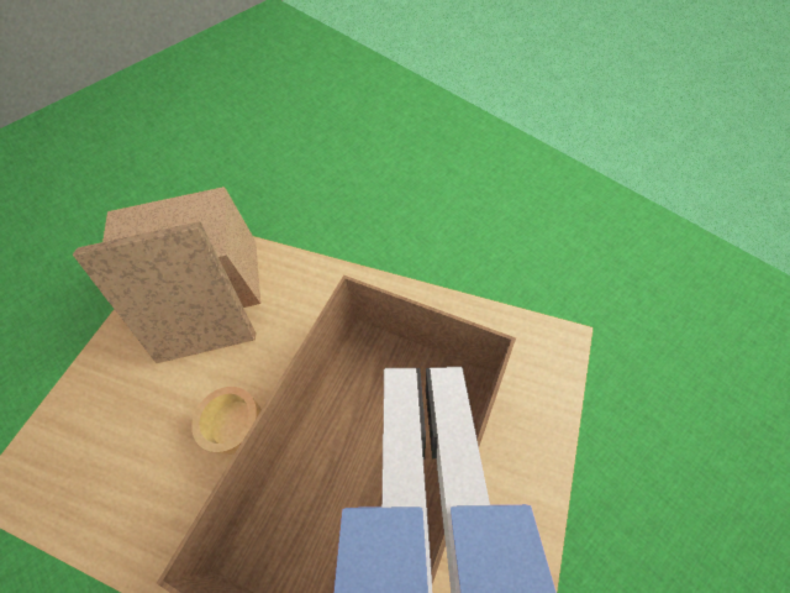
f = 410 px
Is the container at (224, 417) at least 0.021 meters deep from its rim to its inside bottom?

nope

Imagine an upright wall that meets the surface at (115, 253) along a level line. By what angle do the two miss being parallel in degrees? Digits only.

21

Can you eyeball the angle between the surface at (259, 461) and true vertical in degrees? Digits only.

0

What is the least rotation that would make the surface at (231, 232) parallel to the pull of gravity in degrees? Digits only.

1

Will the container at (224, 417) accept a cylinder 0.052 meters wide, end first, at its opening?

nope

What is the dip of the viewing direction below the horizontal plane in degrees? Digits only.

60

